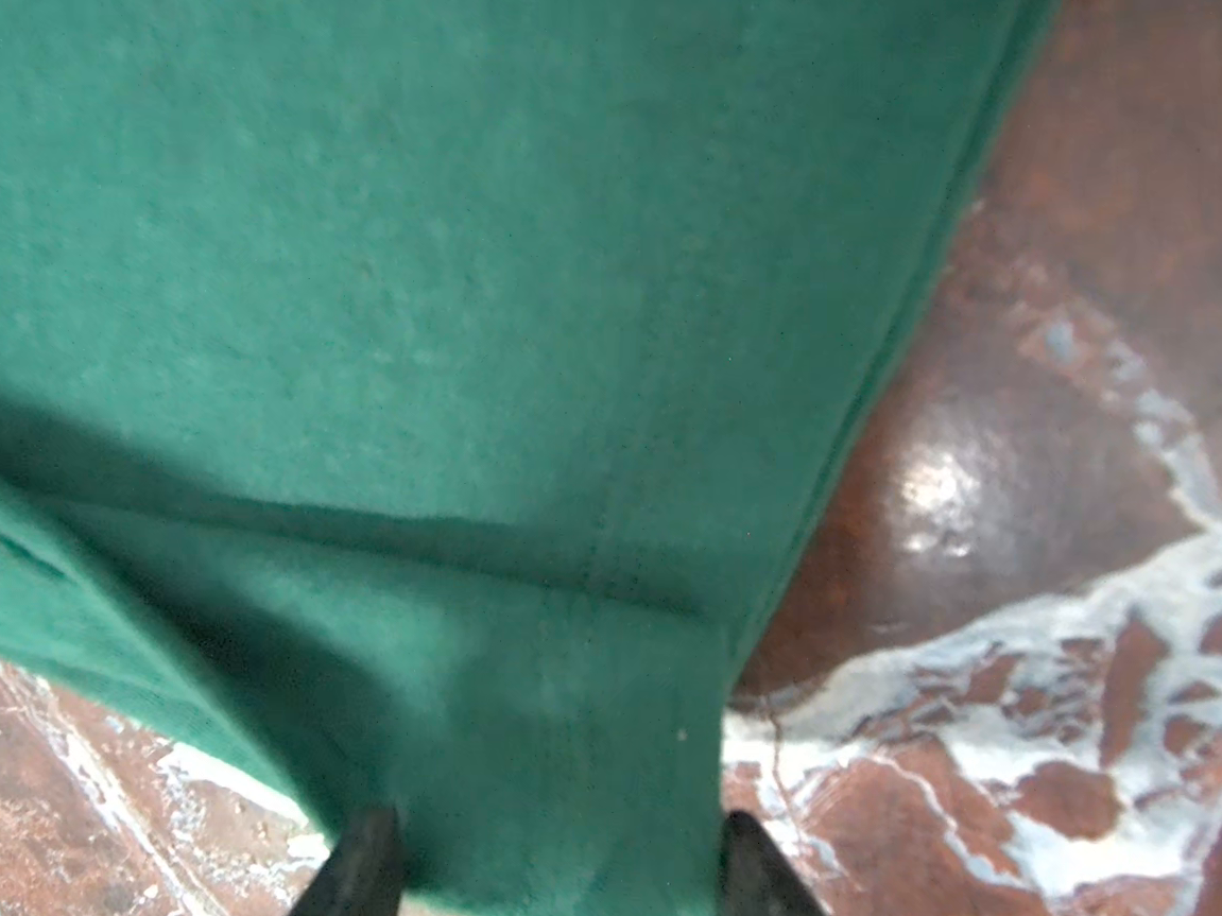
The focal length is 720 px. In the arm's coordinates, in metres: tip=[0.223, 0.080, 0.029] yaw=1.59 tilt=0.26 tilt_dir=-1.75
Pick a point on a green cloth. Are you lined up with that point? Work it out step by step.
Green cloth: pixel (250, 225)
Going straight down, the gripper lands at: (569, 731)
Error right in the image ≈ -0.039 m
Error up in the image ≈ 0.071 m
Image right, in the arm's axes = (cos(yaw), sin(yaw)) = (cos(1.59), sin(1.59)) = (-0.019, 1.000)
Image up, in the arm's axes = (-sin(yaw), cos(yaw)) = (-1.000, -0.019)
Move = error right · image right + error up · image up = -0.039 · (-0.019, 1.000) + 0.071 · (-1.000, -0.019) = (-0.070, -0.040) m
New position = tip + move = (0.223, 0.080) + (-0.070, -0.040) = (0.153, 0.040) m
Length of the move = √((-0.070)² + (-0.040)²) = 0.081 m
Lined up (within 0.02 m)? 0.081 ≥ 0.02, so no
